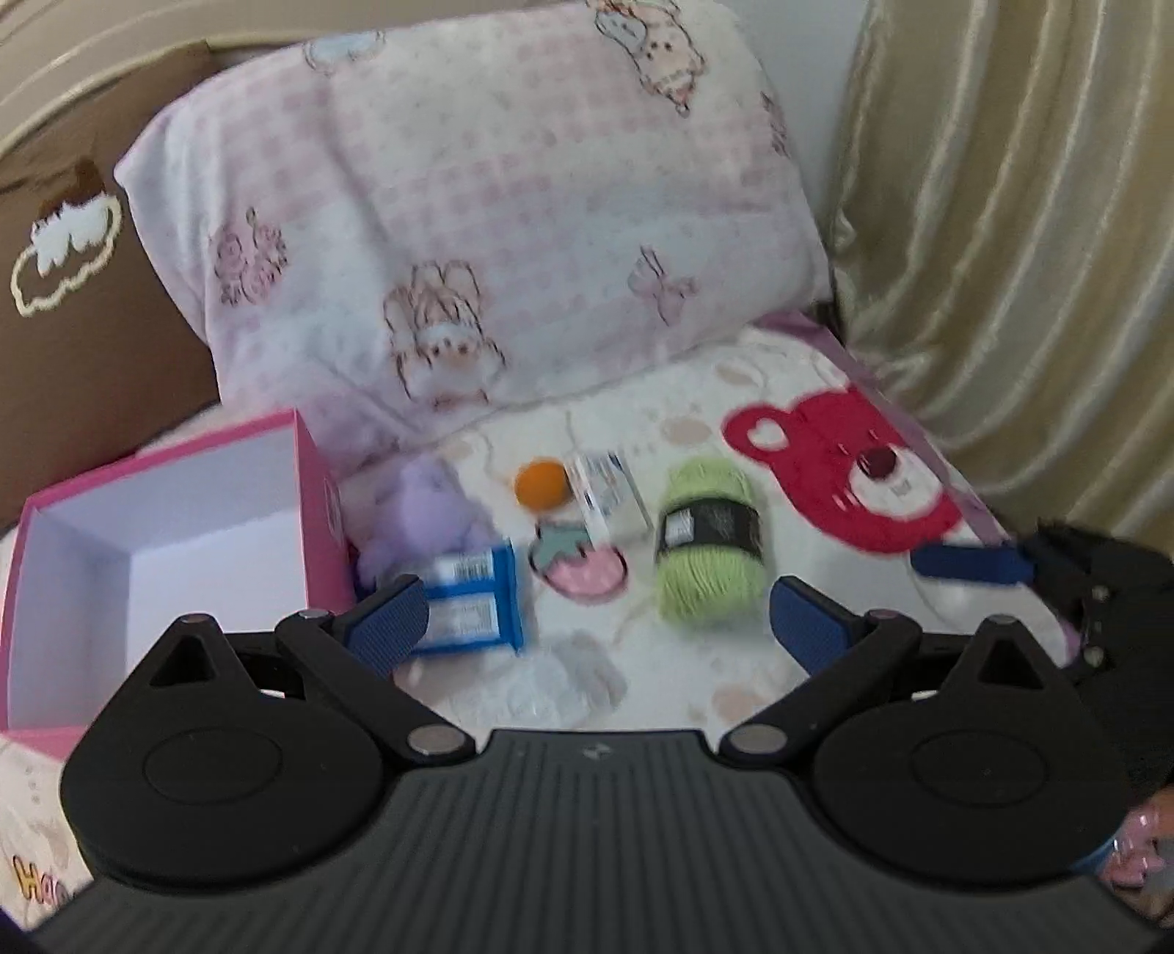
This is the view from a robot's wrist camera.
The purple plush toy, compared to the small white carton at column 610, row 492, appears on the left side in the image.
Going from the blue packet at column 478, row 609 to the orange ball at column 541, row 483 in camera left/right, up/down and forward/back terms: 39 millimetres to the right, 84 millimetres up and 64 millimetres forward.
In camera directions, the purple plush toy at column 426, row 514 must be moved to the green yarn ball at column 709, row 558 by 197 millimetres to the right, 23 millimetres down and 48 millimetres back.
